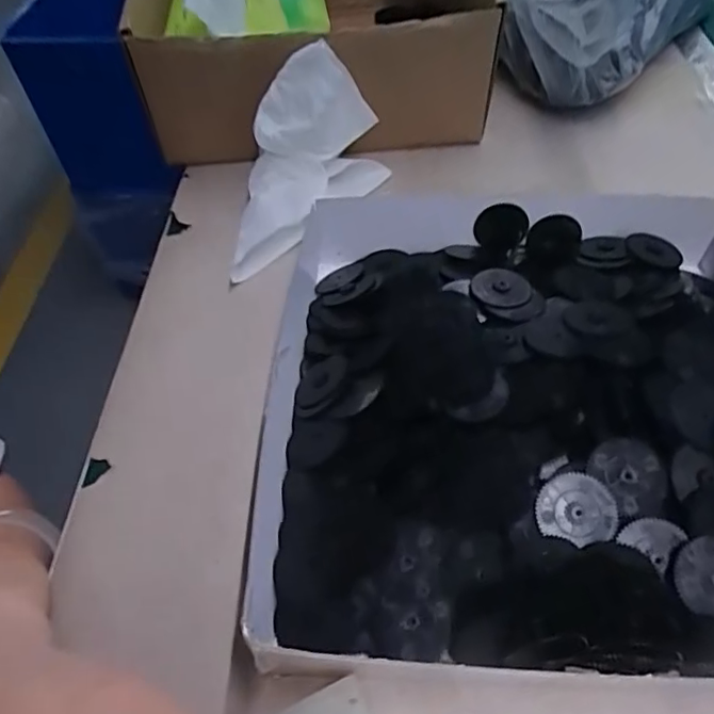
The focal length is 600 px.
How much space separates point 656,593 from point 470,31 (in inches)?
14.25

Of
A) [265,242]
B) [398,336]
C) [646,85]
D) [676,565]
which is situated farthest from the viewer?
[646,85]

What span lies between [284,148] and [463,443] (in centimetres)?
20.7

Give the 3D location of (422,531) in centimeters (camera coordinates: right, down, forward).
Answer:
(2.3, 6.1, 21.0)

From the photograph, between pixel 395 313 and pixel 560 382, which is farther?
pixel 395 313

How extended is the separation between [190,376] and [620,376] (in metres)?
0.239

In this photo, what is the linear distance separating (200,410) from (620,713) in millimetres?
267

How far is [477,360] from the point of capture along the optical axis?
24.0cm

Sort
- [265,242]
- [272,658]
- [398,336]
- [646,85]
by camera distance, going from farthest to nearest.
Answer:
[646,85]
[265,242]
[398,336]
[272,658]

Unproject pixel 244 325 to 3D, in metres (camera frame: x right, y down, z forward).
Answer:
(-0.062, -0.017, 0.333)

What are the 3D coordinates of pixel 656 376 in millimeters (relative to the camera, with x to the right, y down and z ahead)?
(114, 7, 228)

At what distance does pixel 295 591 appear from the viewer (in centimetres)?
20.7

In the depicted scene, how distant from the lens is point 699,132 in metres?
0.382

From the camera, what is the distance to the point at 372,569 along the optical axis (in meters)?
0.207

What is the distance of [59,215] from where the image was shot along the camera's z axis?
134.3 centimetres

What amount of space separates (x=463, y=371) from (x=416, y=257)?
8.9 cm

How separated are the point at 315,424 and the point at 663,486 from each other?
0.126m

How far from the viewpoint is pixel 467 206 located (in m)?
0.297

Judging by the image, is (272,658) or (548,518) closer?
(272,658)

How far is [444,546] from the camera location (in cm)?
20.6

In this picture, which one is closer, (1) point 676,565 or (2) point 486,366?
(1) point 676,565

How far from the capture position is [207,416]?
37.3cm

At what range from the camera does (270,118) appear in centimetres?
33.0
